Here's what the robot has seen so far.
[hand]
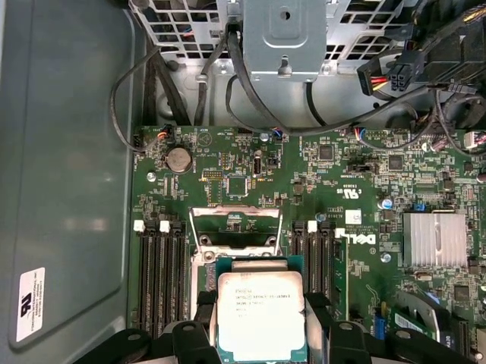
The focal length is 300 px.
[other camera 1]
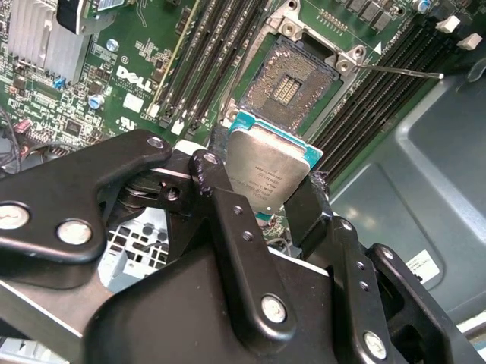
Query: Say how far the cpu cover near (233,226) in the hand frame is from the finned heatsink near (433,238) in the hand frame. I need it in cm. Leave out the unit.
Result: 15.9
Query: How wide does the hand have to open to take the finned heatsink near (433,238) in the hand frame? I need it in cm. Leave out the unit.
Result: 4.7
